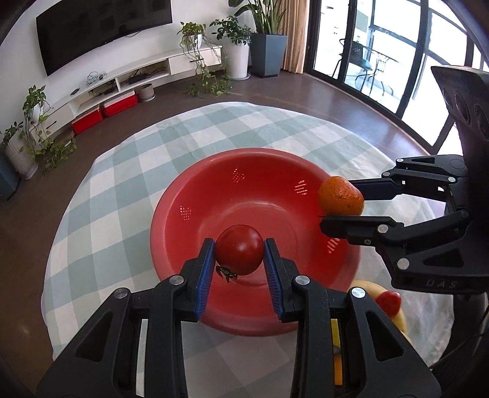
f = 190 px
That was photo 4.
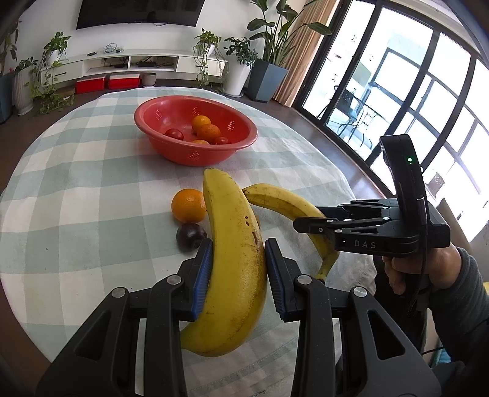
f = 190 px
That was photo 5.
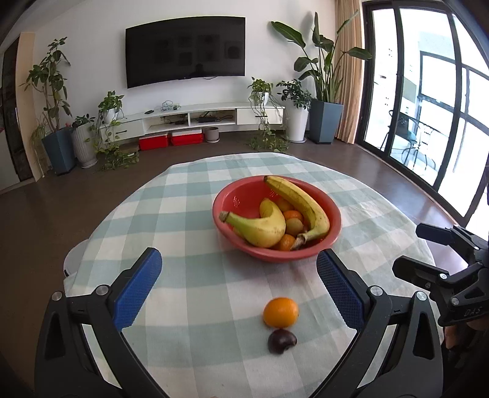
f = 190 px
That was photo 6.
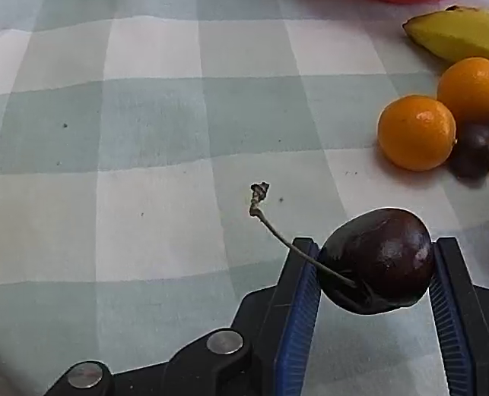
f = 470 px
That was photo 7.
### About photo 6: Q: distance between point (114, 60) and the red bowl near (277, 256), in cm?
roughly 244.9 cm

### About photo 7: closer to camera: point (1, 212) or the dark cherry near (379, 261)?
the dark cherry near (379, 261)

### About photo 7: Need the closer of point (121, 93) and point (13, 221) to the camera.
point (13, 221)

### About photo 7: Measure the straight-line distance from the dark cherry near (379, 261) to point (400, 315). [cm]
roughly 7.9 cm

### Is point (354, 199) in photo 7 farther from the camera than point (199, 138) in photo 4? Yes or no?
no

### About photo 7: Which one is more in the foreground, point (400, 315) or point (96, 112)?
point (400, 315)

